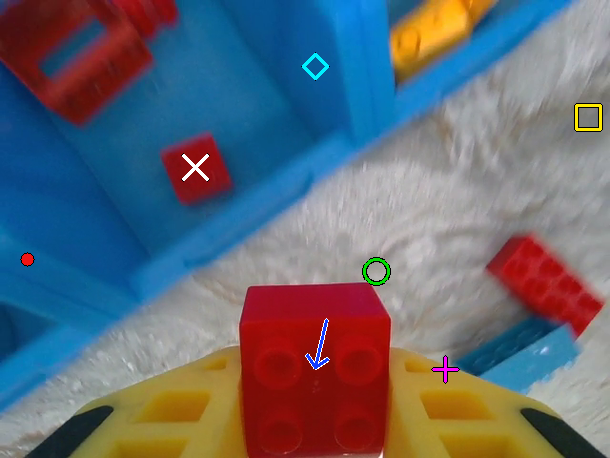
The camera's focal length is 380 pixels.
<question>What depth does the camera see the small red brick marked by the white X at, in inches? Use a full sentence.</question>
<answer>The small red brick marked by the white X is at a depth of 8.4 inches.</answer>
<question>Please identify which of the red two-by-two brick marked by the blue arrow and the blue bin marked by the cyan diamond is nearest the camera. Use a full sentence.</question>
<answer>Of the red two-by-two brick marked by the blue arrow and the blue bin marked by the cyan diamond, nearest the camera position is the red two-by-two brick.</answer>
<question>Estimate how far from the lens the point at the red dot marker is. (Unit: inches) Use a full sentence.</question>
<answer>The scene depth at the point at the red dot marker is 5.1 inches.</answer>
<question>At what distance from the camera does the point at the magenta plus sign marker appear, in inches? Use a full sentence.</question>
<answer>The point at the magenta plus sign marker has a depth from the camera of 3.0 inches.</answer>
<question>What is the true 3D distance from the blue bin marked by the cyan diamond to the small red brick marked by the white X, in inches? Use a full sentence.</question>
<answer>The distance from the blue bin marked by the cyan diamond to the small red brick marked by the white X is 3.5 inches.</answer>
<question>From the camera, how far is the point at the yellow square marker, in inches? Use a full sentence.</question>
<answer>Seen from the camera, the point at the yellow square marker lies at a depth of 10.1 inches.</answer>
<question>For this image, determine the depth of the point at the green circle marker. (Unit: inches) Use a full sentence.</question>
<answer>Judging by eye, the point at the green circle marker is 9.4 inches from the camera.</answer>
